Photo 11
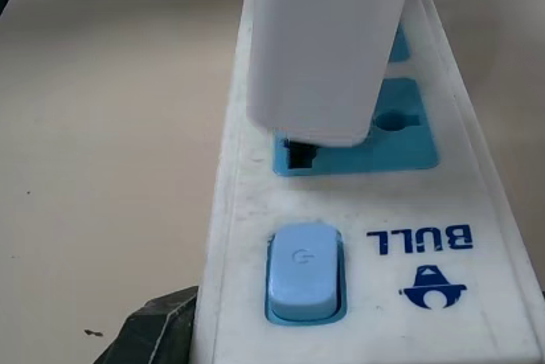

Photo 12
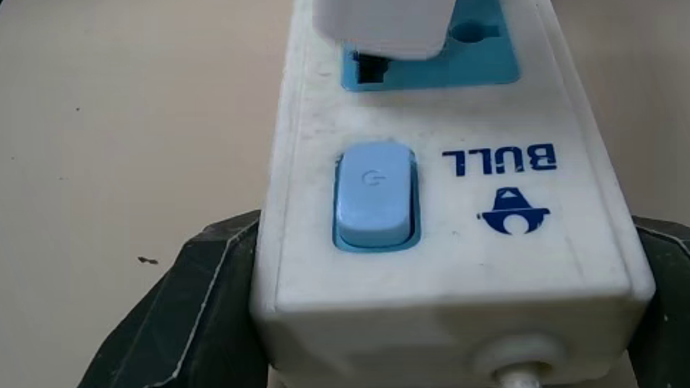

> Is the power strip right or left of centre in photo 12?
right
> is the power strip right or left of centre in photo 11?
right
